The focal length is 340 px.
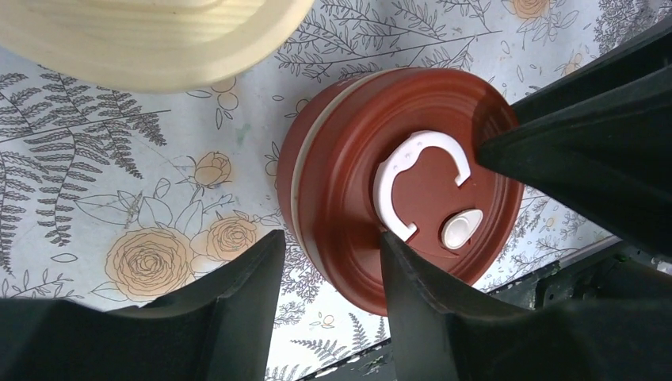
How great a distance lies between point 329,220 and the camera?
131 millimetres

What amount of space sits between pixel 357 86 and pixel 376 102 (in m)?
0.02

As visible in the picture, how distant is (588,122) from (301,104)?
127mm

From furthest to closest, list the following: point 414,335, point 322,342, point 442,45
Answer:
point 322,342 > point 442,45 > point 414,335

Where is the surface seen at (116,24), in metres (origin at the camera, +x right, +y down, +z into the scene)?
(-0.061, -0.046, 0.092)

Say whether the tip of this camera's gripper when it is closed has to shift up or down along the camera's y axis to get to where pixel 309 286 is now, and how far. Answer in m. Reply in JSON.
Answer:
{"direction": "down", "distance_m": 0.040}

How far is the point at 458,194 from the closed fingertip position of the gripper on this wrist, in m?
0.06

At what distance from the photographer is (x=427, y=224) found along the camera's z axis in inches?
5.94

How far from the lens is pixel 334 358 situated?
24.0 cm

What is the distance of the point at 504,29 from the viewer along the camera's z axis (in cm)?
22.6

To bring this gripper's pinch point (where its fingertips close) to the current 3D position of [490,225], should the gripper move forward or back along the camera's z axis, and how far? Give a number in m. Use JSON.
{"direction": "forward", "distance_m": 0.022}

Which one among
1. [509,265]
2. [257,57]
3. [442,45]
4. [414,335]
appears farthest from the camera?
[509,265]

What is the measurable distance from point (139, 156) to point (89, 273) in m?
0.06

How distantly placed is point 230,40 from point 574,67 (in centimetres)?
27.7

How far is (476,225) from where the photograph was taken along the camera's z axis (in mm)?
163

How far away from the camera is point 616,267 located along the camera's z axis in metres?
0.34

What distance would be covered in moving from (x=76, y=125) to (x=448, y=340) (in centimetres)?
16.6

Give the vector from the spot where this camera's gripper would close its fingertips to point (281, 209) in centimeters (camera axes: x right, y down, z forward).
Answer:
(-2.7, -1.1, 2.6)

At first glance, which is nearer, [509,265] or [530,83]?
[530,83]

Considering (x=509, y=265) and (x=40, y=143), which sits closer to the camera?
(x=40, y=143)

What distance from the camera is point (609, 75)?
0.432 feet

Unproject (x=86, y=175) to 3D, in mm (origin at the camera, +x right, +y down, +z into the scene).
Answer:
(-112, -8, 151)

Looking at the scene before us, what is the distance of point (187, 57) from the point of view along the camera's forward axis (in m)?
0.10

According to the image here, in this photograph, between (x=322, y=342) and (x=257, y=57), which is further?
(x=322, y=342)

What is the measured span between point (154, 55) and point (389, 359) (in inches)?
10.07

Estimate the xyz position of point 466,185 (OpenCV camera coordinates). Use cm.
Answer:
(5.9, -0.4, 15.5)

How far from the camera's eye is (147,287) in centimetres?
17.5
